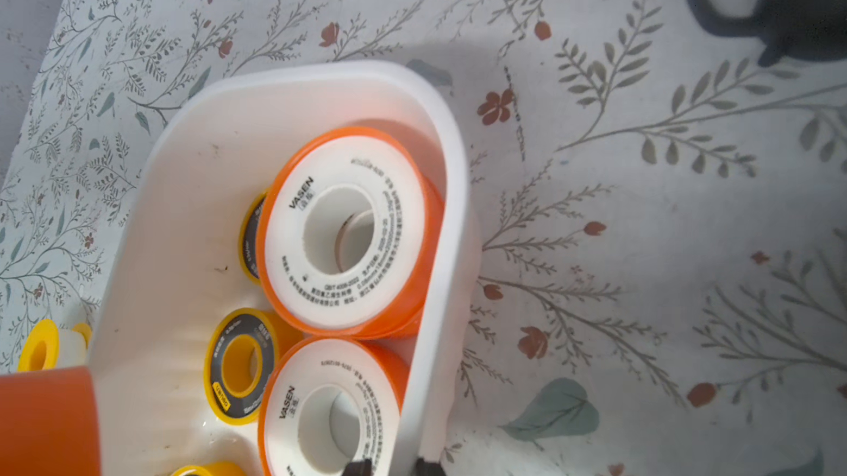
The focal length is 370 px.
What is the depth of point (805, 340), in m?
0.109
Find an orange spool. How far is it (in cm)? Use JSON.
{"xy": [344, 278], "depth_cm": 12.8}
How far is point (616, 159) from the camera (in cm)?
14.1
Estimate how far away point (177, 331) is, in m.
0.193
